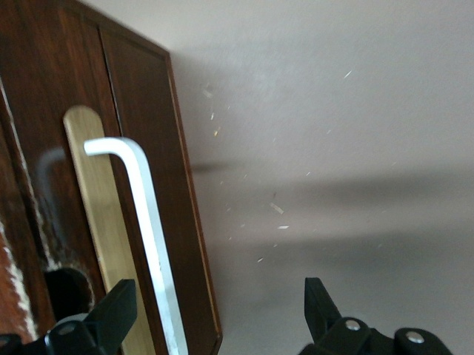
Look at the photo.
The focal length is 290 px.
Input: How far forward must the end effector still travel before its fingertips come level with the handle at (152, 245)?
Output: Around 1.0 cm to go.
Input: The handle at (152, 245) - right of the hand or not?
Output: No
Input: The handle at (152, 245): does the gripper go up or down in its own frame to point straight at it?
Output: It's up.
